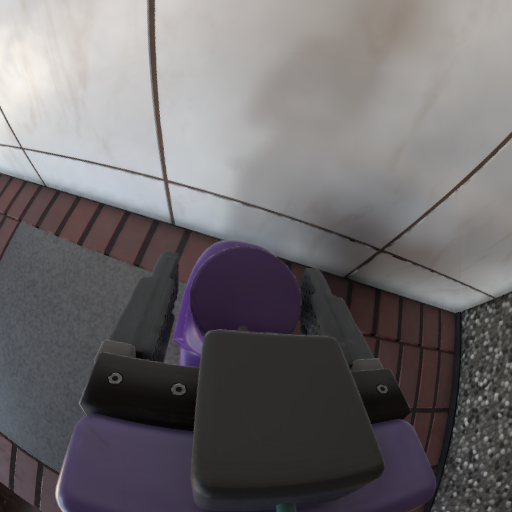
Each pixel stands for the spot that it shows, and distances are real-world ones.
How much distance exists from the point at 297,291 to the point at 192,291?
5.3 centimetres

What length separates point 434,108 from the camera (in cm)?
16.1

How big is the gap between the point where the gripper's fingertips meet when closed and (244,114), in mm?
167

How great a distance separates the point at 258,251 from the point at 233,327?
0.04 meters

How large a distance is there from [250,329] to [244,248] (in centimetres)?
4.2

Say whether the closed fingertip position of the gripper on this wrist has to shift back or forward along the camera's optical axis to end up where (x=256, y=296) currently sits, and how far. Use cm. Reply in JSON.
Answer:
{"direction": "back", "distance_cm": 3.0}

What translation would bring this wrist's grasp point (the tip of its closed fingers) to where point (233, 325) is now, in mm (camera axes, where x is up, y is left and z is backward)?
(-18, 1, 38)

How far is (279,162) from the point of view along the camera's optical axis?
0.902 feet

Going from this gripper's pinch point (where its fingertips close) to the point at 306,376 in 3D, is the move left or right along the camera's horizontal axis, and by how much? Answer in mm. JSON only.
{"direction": "right", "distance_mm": 19}

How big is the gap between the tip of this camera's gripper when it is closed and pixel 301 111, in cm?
16.3

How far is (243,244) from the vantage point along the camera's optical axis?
0.763 ft

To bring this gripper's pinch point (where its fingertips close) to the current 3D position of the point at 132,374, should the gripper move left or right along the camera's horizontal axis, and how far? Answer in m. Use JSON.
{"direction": "left", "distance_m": 0.024}

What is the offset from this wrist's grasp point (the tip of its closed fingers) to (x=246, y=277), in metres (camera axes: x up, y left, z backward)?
(0.004, -0.005, 0.027)

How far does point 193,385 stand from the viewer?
0.205 feet

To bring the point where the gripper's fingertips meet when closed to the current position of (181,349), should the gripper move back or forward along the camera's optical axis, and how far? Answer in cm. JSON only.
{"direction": "forward", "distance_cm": 9.3}

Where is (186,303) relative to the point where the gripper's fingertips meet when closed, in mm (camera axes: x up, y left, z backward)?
(-23, 46, -43)

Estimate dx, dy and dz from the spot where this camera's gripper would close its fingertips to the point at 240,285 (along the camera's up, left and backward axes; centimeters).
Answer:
(0.0, -0.2, 2.9)

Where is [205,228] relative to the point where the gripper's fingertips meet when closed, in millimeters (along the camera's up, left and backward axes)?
(62, 78, -289)

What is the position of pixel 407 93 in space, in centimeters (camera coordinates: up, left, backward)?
(13.3, -12.4, -16.0)

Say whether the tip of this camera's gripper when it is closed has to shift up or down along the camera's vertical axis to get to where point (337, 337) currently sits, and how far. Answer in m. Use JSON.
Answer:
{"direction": "down", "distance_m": 0.020}
